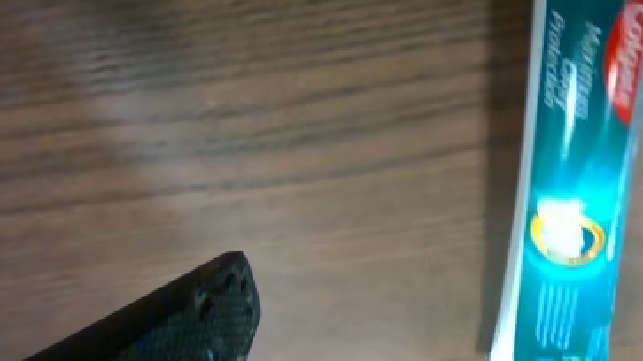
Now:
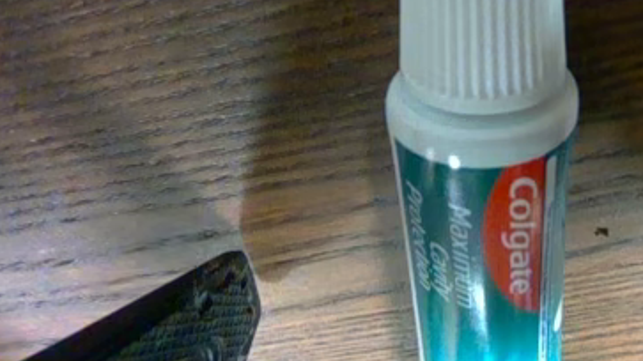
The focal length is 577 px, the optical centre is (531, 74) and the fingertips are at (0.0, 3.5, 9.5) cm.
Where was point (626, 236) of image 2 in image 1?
out of view
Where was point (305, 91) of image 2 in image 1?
out of view
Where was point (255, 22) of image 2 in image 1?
out of view
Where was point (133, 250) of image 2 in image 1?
[287, 105]
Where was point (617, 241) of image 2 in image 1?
out of view
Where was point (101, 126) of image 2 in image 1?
out of view
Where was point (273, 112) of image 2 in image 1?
out of view
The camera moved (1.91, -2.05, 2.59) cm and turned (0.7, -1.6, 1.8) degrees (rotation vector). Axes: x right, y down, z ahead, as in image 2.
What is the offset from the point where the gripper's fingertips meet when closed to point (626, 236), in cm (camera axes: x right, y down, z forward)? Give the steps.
Match in image 1: out of view, so can't triangulate
Depth ≈ 9.2 cm
Right of the camera = (x - centre x) × depth / focal length = (626 - 531) × 9.2 / 577 = 1.5 cm
Down from the camera = (y - centre y) × depth / focal length = (236 - 74) × 9.2 / 577 = 2.6 cm
From the fingertips = (right, down, depth) - fingertips = (1.5, 2.6, 9.2) - (0.0, 3.5, 9.5) = (1.5, -0.9, -0.3) cm
Between the fingers? yes
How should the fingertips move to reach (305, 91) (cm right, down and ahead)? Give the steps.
Match in image 1: out of view, so can't triangulate
Depth ≈ 8.1 cm
Right of the camera = (x - centre x) × depth / focal length = (305 - 531) × 8.1 / 577 = -3.2 cm
Down from the camera = (y - centre y) × depth / focal length = (91 - 74) × 8.1 / 577 = 0.2 cm
From the fingertips = (right, down, depth) - fingertips = (-3.2, 0.2, 8.1) - (0.0, 3.5, 9.5) = (-3.2, -3.3, -1.4) cm
Between the fingers? no
